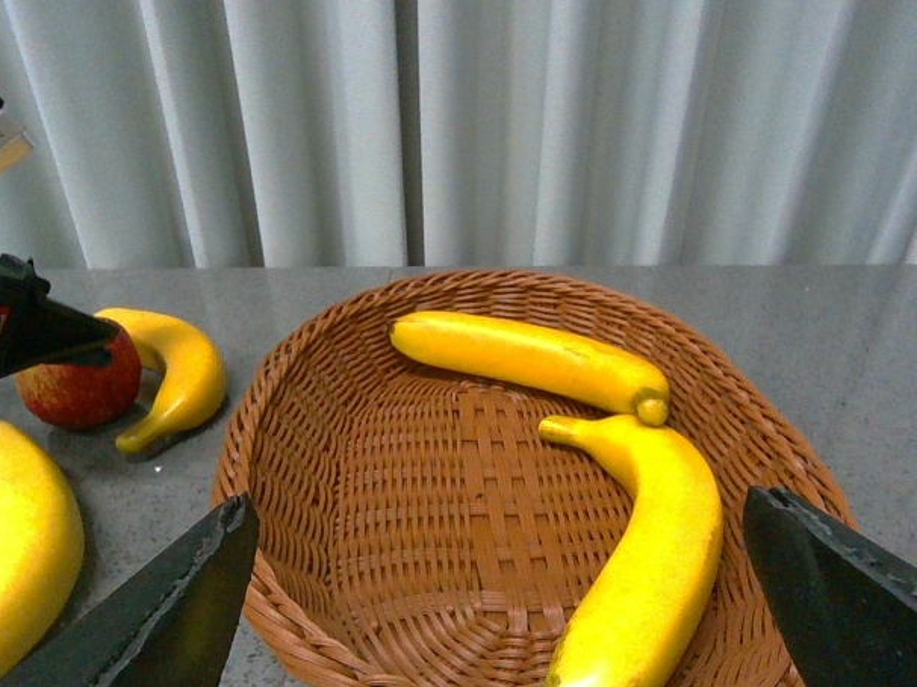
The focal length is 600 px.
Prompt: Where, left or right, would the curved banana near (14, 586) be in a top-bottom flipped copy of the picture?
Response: left

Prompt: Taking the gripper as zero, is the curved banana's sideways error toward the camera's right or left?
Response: left

